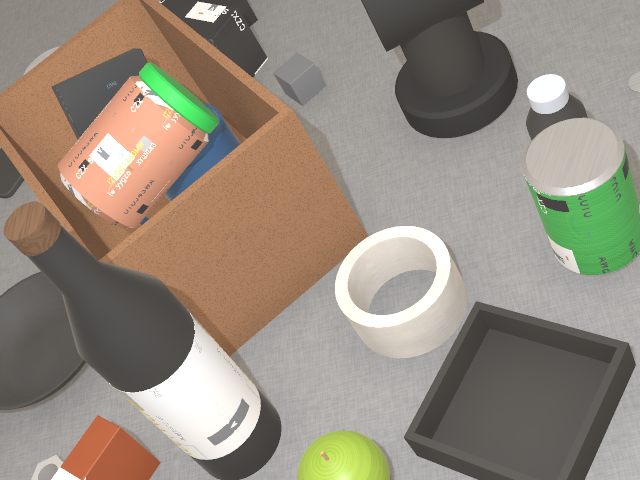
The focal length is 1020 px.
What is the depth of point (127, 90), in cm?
85.8
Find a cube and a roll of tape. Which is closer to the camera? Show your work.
Cube: pixel (299, 79), depth: about 104.3 cm
Roll of tape: pixel (385, 265), depth: about 86.7 cm
Comparison: 86.7 < 104.3
Closer: roll of tape
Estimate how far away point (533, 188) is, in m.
0.743
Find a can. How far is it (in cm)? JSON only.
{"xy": [584, 195], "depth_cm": 72.2}
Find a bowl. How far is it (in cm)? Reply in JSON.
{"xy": [34, 343], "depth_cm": 100.3}
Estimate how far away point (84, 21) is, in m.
1.342
